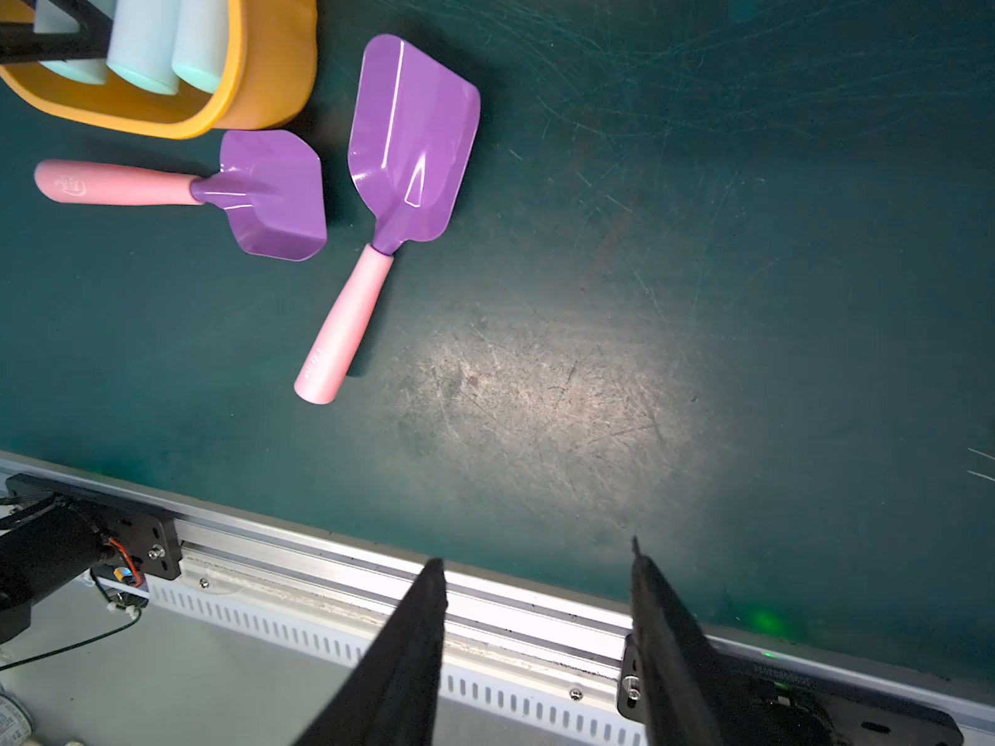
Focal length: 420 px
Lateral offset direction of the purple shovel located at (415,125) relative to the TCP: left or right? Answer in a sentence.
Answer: To grasp the purple shovel located at (415,125), the jaws have to slide left.
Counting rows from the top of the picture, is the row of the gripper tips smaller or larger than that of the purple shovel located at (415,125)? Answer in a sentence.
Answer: The row number is larger for the gripper tips.
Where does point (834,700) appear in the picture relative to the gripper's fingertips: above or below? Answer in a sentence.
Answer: Point (834,700) appears below the gripper's fingertips in the picture.
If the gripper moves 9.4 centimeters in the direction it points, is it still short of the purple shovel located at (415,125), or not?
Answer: Yes.
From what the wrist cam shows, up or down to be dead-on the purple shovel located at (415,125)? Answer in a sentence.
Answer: Per the wrist feed, pointing the jaws at the purple shovel located at (415,125) needs a move up.
